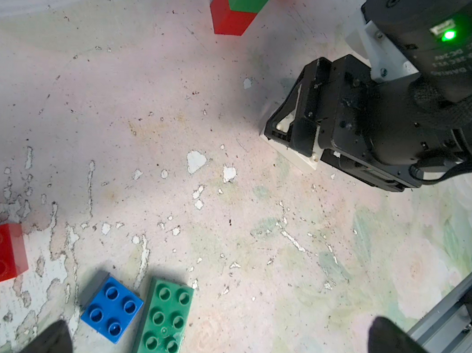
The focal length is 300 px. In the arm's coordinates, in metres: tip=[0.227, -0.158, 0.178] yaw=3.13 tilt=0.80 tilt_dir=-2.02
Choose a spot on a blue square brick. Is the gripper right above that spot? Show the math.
Blue square brick: pixel (114, 307)
Where the gripper would land: (137, 266)
Offset right in the picture ~ -0.018 m
Offset up in the picture ~ -0.023 m
Picture right, in the arm's axes = (cos(yaw), sin(yaw)) = (cos(3.13), sin(3.13)) = (-1.000, 0.012)
Picture up, in the arm's axes = (-sin(yaw), cos(yaw)) = (-0.012, -1.000)
Move = offset right * picture right + offset up * picture up = -0.018 * (-1.000, 0.012) + (-0.023) * (-0.012, -1.000) = (0.018, 0.023) m
Goal = tip + move = (0.227, -0.158) + (0.018, 0.023) = (0.245, -0.135) m
Length of the move = sqrt(0.018**2 + 0.023**2) = 0.029 m
Lined up (within 0.02 m)? 0.029 >= 0.02, so no
